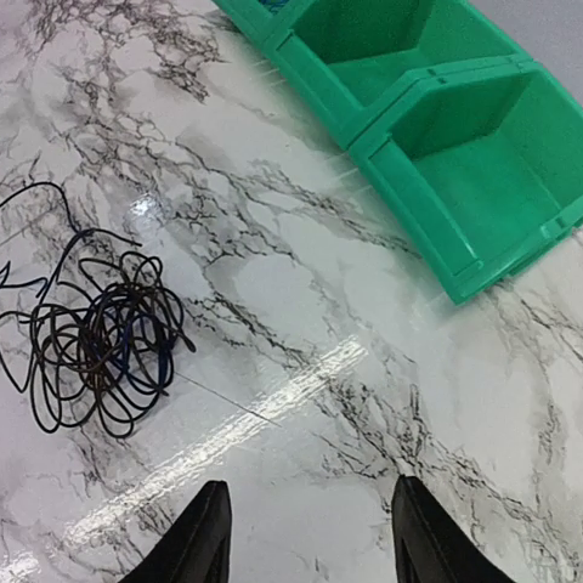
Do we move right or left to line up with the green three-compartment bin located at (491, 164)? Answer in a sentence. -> From the hand's current position, the green three-compartment bin is to the right.
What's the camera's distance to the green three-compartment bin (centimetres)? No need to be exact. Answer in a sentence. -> Seen from the camera, the green three-compartment bin lies at a depth of 31 cm.
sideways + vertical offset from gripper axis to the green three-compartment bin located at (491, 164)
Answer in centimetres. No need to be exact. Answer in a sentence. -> The sideways and vertical offset from the gripper's axis to the green three-compartment bin located at (491, 164) is 15 cm right and 4 cm up.
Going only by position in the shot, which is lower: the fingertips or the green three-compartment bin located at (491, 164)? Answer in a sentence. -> In the shot, the fingertips appear lower than the green three-compartment bin located at (491, 164).
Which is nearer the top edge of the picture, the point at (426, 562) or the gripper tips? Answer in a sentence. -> The gripper tips are nearer the top of the picture than the point at (426, 562).
